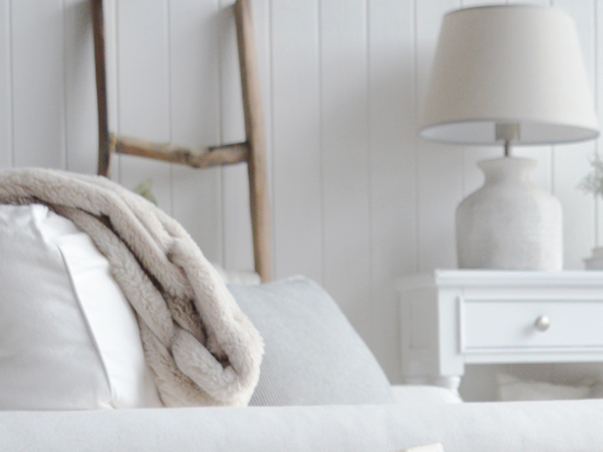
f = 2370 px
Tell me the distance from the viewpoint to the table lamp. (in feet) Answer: The depth is 14.4 feet.
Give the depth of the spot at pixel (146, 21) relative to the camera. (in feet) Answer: Estimated at 14.8 feet.
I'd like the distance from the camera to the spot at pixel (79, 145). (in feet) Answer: The camera is 14.8 feet from the spot at pixel (79, 145).
